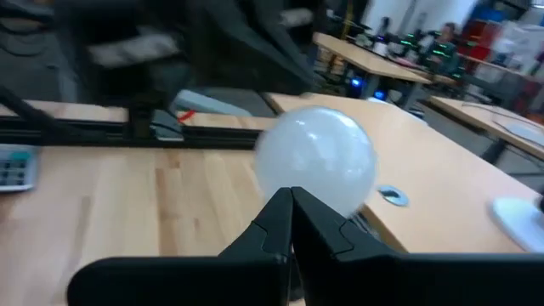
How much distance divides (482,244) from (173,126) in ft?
2.276

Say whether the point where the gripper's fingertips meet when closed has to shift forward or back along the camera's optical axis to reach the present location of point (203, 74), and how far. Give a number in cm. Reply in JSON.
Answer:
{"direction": "forward", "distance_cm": 7.4}

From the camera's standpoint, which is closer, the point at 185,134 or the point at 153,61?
the point at 153,61

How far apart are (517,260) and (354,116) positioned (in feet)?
3.597

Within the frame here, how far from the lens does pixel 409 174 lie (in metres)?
0.762

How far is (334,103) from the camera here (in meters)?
1.163

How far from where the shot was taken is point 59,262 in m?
0.327

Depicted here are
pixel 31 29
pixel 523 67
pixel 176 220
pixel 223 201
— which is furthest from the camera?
pixel 523 67

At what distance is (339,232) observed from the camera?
0.228ft

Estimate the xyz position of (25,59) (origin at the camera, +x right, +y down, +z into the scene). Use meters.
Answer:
(-1.600, -0.593, 1.784)

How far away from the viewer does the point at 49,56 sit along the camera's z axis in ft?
5.835

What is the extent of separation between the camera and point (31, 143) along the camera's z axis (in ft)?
1.572

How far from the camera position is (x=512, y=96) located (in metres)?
3.566

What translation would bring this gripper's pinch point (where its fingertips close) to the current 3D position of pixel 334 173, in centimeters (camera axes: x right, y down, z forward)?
(2.0, -0.8, 2.5)

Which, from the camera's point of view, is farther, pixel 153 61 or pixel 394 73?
pixel 394 73

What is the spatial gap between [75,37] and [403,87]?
3391mm

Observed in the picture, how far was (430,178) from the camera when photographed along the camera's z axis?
2.530 ft

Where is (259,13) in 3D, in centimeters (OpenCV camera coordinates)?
(-0.7, -8.8, 17.5)

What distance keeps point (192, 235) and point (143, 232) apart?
2.70 inches

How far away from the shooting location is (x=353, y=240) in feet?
0.214

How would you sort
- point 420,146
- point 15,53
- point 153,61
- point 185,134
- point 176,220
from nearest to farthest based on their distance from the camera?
point 153,61 → point 176,220 → point 185,134 → point 420,146 → point 15,53

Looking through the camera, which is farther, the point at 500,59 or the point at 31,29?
the point at 500,59

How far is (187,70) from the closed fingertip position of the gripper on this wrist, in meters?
0.125

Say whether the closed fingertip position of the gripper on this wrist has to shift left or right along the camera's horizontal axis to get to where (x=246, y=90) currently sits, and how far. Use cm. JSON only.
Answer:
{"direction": "left", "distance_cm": 2.7}

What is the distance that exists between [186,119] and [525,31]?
471.6 cm

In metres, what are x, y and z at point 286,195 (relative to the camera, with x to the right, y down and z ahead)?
(0.005, 0.015, 0.096)

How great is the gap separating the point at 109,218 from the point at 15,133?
0.849 feet
